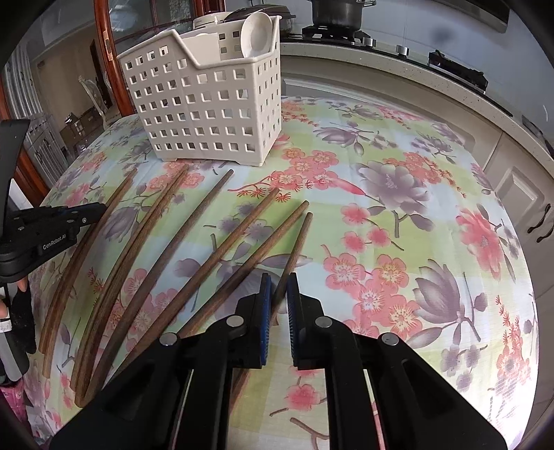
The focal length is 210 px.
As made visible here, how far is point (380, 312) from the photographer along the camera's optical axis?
11.8 cm

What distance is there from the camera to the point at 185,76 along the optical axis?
0.135m

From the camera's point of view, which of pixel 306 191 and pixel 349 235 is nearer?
pixel 349 235

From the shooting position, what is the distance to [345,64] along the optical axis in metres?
0.411

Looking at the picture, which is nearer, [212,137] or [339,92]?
[212,137]

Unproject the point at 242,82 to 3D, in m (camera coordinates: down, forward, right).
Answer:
(-0.113, 0.135, -0.028)

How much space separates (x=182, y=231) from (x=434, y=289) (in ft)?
0.652

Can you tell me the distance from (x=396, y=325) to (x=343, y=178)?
138 mm

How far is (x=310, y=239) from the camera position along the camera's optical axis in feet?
0.504

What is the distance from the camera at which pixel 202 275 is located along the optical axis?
0.135 meters

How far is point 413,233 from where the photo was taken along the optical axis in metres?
0.152

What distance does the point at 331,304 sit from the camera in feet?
0.407

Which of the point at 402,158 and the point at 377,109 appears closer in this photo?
the point at 402,158

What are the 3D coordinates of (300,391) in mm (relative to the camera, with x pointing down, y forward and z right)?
(90, 93, 12)

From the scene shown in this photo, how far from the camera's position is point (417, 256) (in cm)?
13.9

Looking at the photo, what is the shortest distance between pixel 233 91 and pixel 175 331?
181 millimetres

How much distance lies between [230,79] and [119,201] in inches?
6.97
